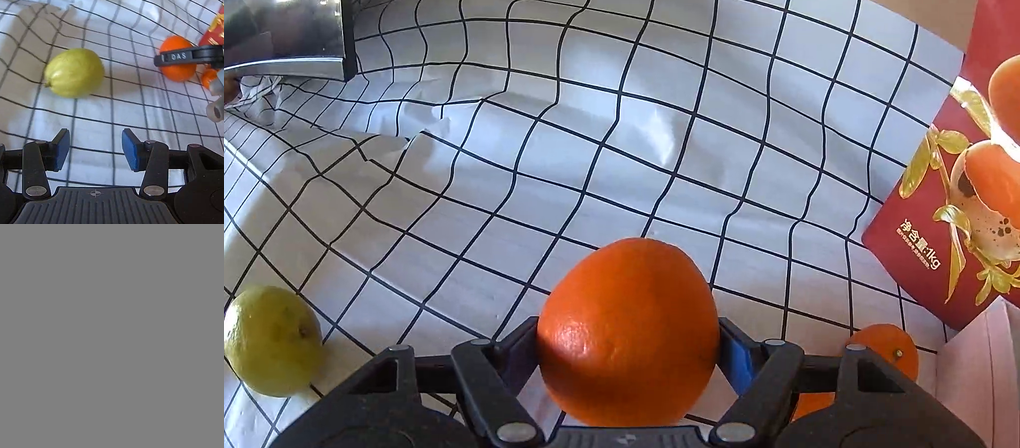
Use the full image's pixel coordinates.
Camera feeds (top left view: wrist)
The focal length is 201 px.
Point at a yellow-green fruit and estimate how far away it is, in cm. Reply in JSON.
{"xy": [74, 72], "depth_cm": 21.2}
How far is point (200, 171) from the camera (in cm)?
6.5
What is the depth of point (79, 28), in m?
0.359
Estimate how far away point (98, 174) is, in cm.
19.1
